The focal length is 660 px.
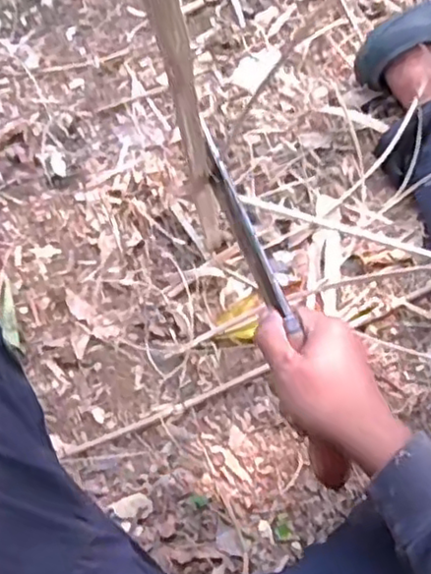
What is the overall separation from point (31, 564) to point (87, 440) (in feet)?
1.12

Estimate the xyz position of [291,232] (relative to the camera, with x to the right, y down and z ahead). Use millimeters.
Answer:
(84, -59, 737)

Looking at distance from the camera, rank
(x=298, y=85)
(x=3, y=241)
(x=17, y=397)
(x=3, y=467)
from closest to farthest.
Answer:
(x=3, y=467), (x=17, y=397), (x=3, y=241), (x=298, y=85)

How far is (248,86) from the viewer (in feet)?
2.62

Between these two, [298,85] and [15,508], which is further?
[298,85]

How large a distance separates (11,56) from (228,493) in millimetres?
560

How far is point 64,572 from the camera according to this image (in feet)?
1.04

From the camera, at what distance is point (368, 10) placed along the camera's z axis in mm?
856

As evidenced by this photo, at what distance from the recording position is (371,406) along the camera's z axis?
44.0 cm

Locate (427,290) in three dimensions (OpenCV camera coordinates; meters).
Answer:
(0.226, 0.004, 0.706)

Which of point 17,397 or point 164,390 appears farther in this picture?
point 164,390

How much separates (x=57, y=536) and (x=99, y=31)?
0.66 meters

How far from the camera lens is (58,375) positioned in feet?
2.19

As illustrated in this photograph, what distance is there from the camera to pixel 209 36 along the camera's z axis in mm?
814

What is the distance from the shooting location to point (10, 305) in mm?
675

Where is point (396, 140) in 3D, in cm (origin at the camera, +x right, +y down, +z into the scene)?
(20.0, -16.2, 74.6)

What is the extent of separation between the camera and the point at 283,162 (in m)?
0.75

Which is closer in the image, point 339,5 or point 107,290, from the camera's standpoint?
point 107,290

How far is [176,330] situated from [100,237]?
13.7 centimetres

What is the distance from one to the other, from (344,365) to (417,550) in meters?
0.13

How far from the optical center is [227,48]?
81.3 cm

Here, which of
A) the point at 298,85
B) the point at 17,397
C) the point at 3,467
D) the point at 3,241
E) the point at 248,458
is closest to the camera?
the point at 3,467

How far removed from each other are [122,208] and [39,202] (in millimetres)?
90
